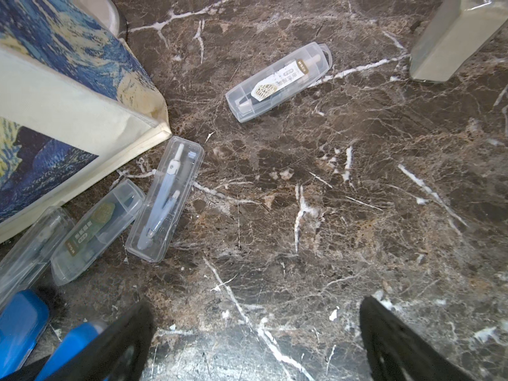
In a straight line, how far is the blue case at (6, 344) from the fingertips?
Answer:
My estimate: 0.333 m.
